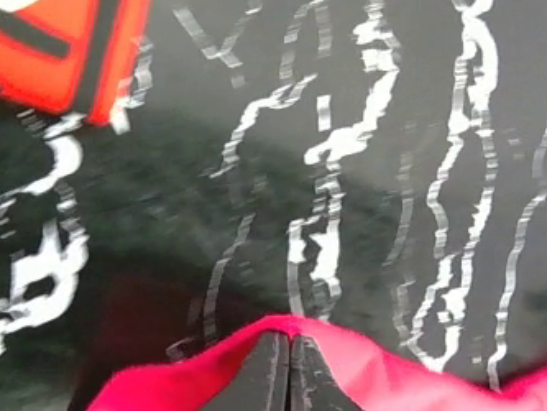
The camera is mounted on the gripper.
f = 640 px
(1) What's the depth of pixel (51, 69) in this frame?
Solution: Roughly 0.160m.
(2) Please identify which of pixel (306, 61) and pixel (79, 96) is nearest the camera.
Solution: The nearer one is pixel (79, 96).
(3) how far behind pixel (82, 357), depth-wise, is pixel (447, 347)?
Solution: 0.070m farther.
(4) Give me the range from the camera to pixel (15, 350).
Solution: The camera is 0.169m from pixel (15, 350).
